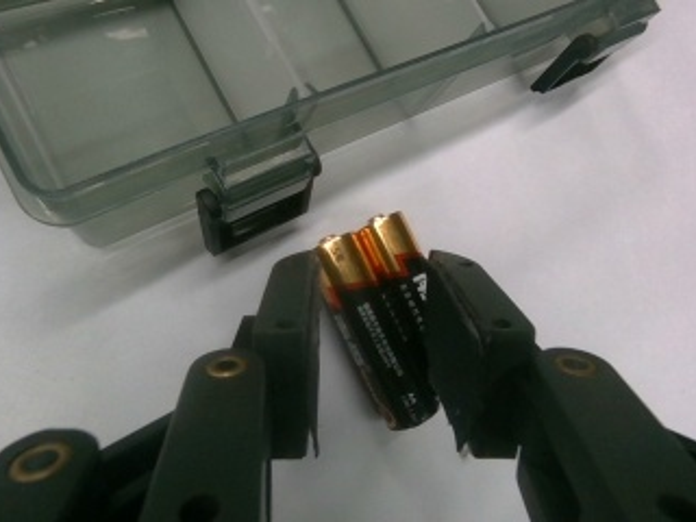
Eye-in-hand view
How far from the camera would you say the point at (x=523, y=42) is? A rough figure will do. roughly 12 cm
Distance between the point at (x=318, y=101) and the point at (x=344, y=381) please
A rough figure will do. roughly 7 cm
How much distance separates the camera from the point at (x=344, y=381)? A rough figure will do. roughly 12 cm
Depth reading at the point at (x=344, y=342)? A rough figure will do. roughly 12 cm
Give me the depth of the point at (x=581, y=114). A rough figure will do. roughly 17 cm
From where the camera stands, is the point at (x=568, y=157) or the point at (x=318, y=101) closer? the point at (x=318, y=101)
How far is the point at (x=483, y=146) from where the picture was taken? A rough figure will do. roughly 15 cm
